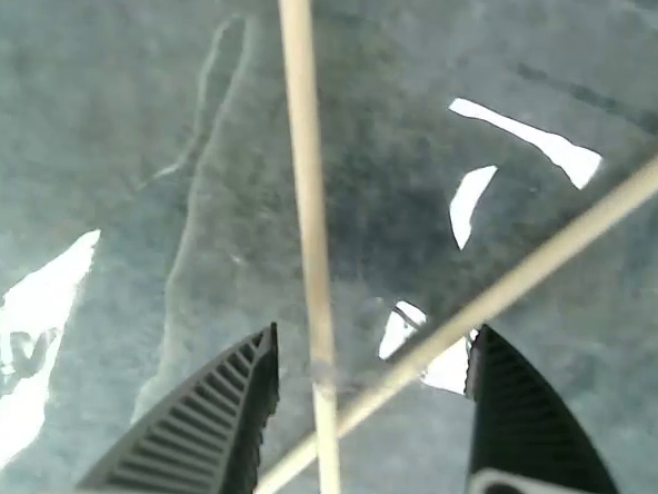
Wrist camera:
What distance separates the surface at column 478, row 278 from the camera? ~5.1 inches.
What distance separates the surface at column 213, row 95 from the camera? ~4.5 inches.
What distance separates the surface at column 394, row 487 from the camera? ~6.1 inches.
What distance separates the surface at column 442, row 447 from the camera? ~5.9 inches.
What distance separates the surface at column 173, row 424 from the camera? ~3.5 inches.
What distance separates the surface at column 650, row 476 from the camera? ~6.0 inches.
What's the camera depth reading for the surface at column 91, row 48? ~4.4 inches.
